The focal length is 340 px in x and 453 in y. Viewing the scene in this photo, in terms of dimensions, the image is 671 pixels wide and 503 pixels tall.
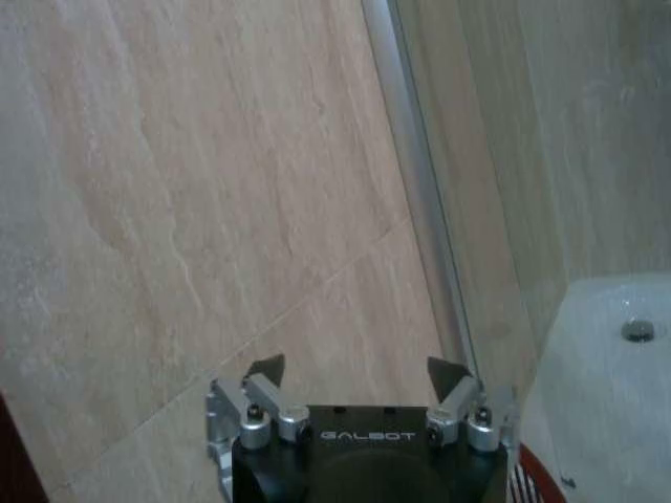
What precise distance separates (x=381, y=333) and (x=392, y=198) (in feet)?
0.507

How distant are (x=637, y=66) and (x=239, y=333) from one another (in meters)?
1.190

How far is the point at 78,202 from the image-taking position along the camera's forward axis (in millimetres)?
265

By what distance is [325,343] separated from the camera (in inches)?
16.35

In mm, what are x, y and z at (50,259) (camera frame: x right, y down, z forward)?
(-213, 2, 253)

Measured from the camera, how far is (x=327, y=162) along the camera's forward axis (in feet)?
1.441

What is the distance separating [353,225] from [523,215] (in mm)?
644

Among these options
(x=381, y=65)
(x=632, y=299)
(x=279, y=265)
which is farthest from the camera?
(x=632, y=299)

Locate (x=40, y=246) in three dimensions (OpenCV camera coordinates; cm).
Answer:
(-21.7, -0.5, 24.9)

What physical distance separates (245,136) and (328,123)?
0.123 m

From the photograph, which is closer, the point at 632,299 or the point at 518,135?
the point at 518,135

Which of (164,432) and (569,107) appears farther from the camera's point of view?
(569,107)

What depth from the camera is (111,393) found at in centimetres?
27.0

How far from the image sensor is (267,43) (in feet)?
1.285

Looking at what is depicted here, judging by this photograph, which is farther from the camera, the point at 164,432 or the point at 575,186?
the point at 575,186

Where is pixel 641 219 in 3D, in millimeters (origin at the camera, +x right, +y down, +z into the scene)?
(900, -81, 1015)

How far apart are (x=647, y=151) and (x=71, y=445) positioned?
133.5cm

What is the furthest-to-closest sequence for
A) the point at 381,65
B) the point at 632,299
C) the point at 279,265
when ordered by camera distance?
the point at 632,299, the point at 381,65, the point at 279,265

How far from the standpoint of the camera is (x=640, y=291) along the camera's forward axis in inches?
41.55

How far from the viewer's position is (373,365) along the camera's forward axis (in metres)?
0.470

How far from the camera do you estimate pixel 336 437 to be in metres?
0.134

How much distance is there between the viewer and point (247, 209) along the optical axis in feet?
1.181

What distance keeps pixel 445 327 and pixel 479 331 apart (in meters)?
0.075
